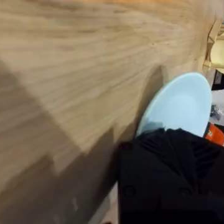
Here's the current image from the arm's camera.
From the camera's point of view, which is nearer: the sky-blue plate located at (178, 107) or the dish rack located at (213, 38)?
The sky-blue plate.

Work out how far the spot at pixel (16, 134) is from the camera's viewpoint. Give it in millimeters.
Around 72 millimeters.

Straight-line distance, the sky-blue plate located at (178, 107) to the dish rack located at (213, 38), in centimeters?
Around 36.5 centimeters.

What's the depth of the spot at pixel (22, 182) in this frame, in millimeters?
Around 79 millimeters.

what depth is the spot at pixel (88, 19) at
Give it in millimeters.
Around 93 millimeters.

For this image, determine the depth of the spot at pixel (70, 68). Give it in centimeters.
Around 9.0 centimeters.

